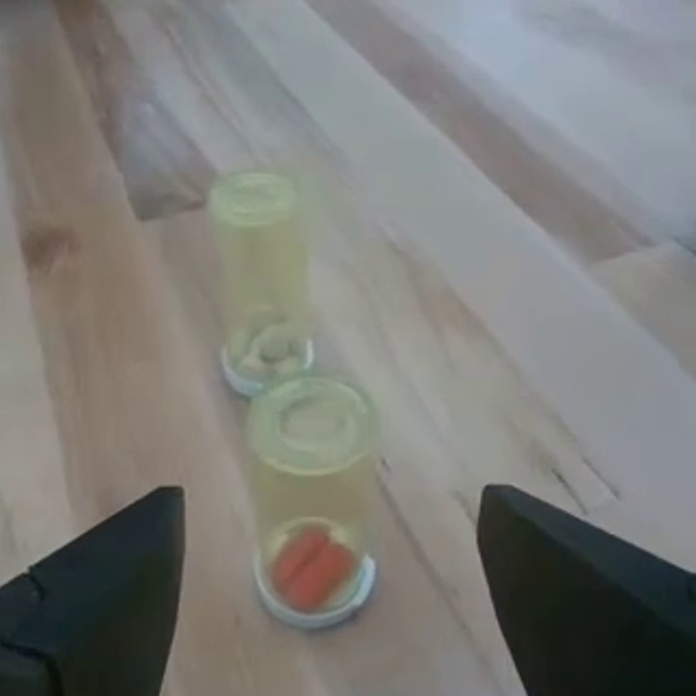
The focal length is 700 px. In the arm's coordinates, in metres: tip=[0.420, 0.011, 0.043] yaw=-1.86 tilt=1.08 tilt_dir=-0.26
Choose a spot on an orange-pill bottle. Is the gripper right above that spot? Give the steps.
Orange-pill bottle: pixel (311, 500)
Going straight down, the gripper lands at: (326, 654)
Error right in the picture: about -0.003 m
Error up in the picture: about 0.010 m
Picture right, in the arm's axes = (cos(yaw), sin(yaw)) = (cos(-1.86), sin(-1.86)) = (-0.285, -0.958)
Picture up, in the arm's axes = (-sin(yaw), cos(yaw)) = (0.958, -0.285)
Move = error right * picture right + error up * picture up = -0.003 * (-0.285, -0.958) + 0.010 * (0.958, -0.285) = (0.010, 0.000) m
Goal = tip + move = (0.420, 0.011) + (0.010, 0.000) = (0.430, 0.011) m
Length of the move = sqrt(0.010^2 + 0.000^2) = 0.010 m
Lined up (within 0.02 m)? 0.010 < 0.02, so yes
